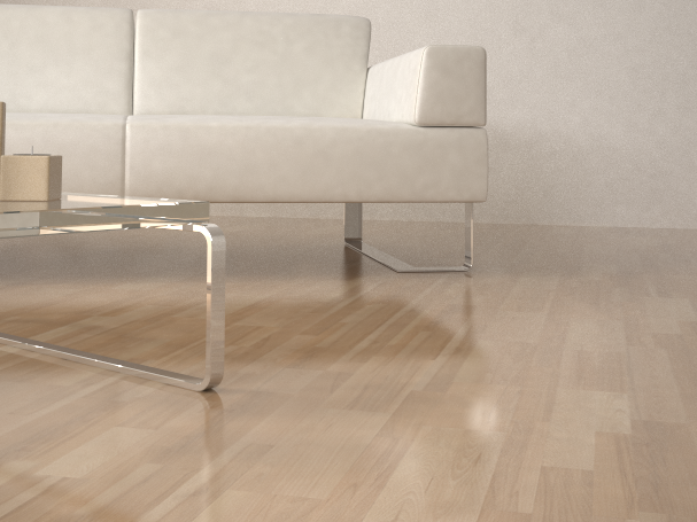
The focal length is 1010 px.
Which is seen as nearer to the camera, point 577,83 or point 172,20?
point 172,20

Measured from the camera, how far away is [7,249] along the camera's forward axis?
308 centimetres

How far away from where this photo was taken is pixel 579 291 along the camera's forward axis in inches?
91.2

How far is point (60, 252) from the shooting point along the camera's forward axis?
3004 mm

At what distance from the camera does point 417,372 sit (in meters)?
1.51

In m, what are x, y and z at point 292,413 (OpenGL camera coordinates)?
(-0.07, -0.18, -1.28)

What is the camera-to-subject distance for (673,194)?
160 inches

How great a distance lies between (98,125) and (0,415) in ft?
3.88

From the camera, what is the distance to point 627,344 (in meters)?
1.72

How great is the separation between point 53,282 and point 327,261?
2.61 ft

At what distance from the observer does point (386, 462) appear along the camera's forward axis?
3.58 feet

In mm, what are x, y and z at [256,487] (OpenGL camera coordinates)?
(-88, -213, -1014)

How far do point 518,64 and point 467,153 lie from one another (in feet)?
5.98

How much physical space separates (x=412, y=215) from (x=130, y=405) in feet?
10.2

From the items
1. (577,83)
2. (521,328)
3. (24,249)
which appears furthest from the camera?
(577,83)

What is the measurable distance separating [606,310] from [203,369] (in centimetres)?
92

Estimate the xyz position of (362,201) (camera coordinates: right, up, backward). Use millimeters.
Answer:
(33, 145, -2450)

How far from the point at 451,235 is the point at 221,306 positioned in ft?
7.82

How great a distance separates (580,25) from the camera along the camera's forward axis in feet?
13.4

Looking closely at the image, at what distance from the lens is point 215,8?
4.47 meters

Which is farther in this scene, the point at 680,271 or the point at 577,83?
the point at 577,83

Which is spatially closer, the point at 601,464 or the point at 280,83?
the point at 601,464

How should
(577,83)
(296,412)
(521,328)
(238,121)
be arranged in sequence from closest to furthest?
(296,412) < (521,328) < (238,121) < (577,83)
